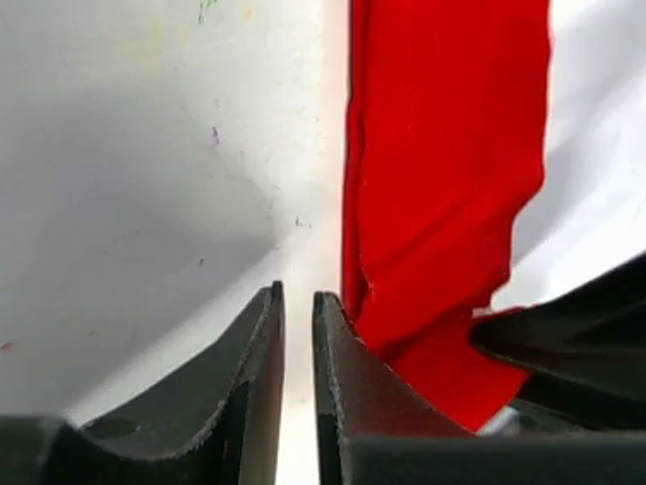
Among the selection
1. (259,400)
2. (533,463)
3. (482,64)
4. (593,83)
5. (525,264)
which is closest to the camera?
(533,463)

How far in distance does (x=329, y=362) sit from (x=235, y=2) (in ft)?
0.249

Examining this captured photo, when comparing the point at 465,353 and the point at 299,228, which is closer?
the point at 299,228

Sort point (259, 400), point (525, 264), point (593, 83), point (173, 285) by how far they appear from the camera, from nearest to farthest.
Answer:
1. point (259, 400)
2. point (173, 285)
3. point (593, 83)
4. point (525, 264)

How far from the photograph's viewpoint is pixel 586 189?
309 mm

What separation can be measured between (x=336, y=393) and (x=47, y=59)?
73mm

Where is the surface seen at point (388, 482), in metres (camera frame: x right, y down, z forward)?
(0.003, 0.012, 0.033)

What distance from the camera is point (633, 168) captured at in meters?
0.343

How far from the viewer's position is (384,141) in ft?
0.597

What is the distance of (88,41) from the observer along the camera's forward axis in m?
0.115

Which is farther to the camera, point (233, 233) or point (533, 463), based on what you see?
point (233, 233)

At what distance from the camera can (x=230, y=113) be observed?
0.470ft

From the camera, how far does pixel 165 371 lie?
0.526 ft

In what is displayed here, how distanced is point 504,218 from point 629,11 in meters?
0.104

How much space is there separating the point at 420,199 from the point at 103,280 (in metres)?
0.101

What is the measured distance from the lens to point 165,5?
12.3 cm

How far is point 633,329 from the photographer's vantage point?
0.205 meters

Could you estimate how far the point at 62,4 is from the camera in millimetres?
109

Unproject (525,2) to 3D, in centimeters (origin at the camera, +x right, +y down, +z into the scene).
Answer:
(6.1, -7.2, 19.8)

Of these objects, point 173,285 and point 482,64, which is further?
point 482,64

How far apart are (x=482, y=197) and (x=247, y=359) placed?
0.477 feet

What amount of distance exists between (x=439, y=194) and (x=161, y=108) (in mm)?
103

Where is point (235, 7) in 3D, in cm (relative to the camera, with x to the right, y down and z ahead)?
(-1.8, -4.7, 13.4)
